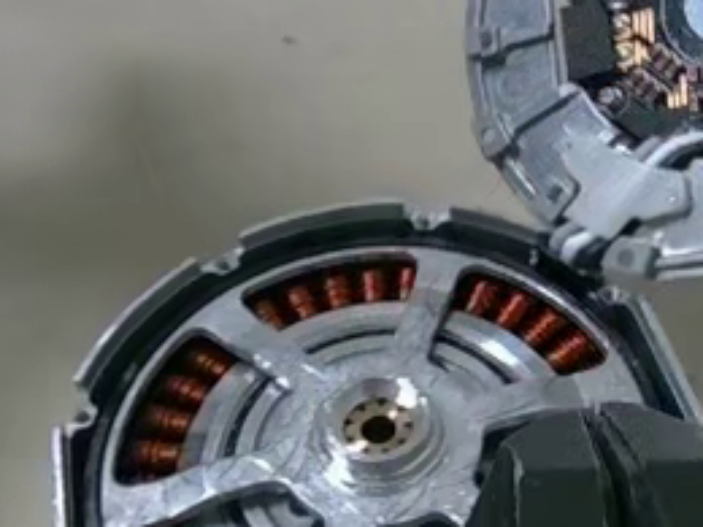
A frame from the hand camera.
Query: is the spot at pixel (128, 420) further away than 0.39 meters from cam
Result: No.
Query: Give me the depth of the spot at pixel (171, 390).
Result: 16.6 centimeters.
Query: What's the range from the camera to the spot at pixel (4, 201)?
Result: 24.5 centimeters.
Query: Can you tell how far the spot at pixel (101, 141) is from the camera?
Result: 25.3 centimeters.
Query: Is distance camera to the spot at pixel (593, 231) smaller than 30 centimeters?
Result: Yes.
